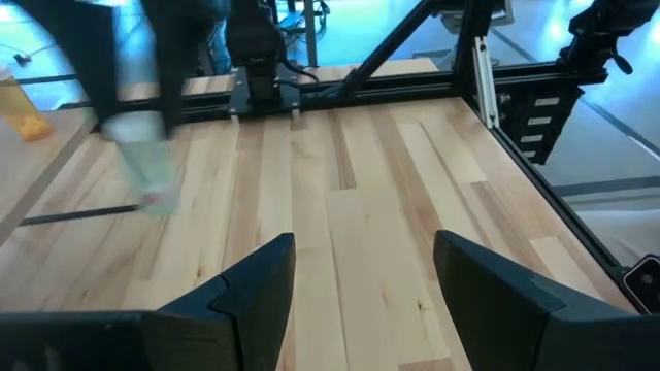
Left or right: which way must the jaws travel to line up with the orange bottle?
left

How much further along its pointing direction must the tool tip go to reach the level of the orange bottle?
19.4 cm

